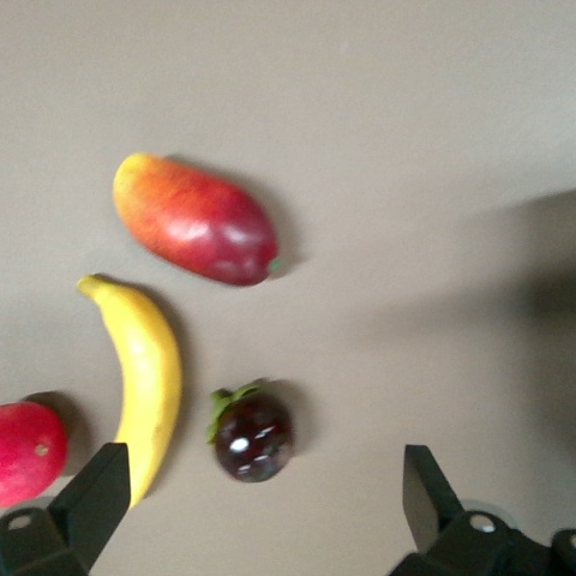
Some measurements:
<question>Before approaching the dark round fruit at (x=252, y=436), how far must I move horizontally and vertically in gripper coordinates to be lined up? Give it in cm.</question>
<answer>Shift 1.8 cm left and 4.4 cm down.</answer>
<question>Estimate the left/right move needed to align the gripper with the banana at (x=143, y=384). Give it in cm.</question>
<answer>It's 9.8 cm left.</answer>
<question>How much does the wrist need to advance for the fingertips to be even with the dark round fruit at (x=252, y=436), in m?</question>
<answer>0.139 m in the pointing direction.</answer>
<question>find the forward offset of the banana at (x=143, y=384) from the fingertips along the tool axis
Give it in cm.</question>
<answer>I'd say 16.4 cm.</answer>
